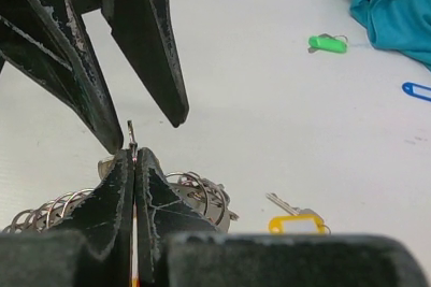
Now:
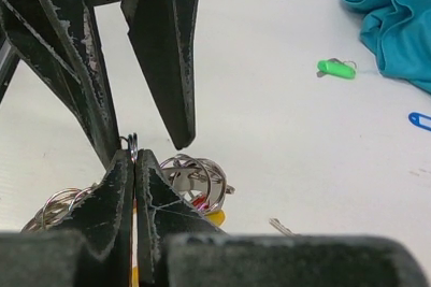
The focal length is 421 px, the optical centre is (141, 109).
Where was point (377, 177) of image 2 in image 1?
[373, 148]
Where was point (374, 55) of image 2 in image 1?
[365, 28]
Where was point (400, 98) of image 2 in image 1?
[393, 69]
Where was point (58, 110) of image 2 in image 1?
[50, 98]
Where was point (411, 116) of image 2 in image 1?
[404, 86]
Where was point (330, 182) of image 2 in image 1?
[326, 154]
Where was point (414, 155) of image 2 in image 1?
[409, 124]
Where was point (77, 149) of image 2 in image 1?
[71, 136]
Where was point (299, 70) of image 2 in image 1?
[290, 47]
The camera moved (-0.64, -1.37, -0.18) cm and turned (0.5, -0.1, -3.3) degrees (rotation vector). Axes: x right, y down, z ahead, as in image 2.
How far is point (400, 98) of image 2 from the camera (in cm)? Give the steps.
Same point in image 1: (393, 69)
Lens distortion: small
Corrected for the turn = (393, 69) rotated by (-0.5, 0.1, 3.3) degrees = (396, 87)
Disparity in y = 87 - 98 = -11 px
Pixels from centre = 87 - 109 = -22 px
Depth = (focal length * move down - pixels from centre * move ahead) / disparity = (421 * (-1.37) - (-22) * (-0.18)) / (-11) = (-576.77 - 3.96) / (-11) = -580.73 / (-11) = 52.8 cm
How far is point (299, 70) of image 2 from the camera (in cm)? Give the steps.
Same point in image 1: (290, 47)
Lens distortion: small
Corrected for the turn = (290, 47) rotated by (-0.5, 0.1, 3.3) degrees = (294, 59)
Disparity in y = 59 - 70 = -11 px
Pixels from centre = 59 - 109 = -50 px
Depth = (focal length * move down - pixels from centre * move ahead) / disparity = (421 * (-1.37) - (-50) * (-0.18)) / (-11) = (-576.77 - 9) / (-11) = -585.77 / (-11) = 53.3 cm
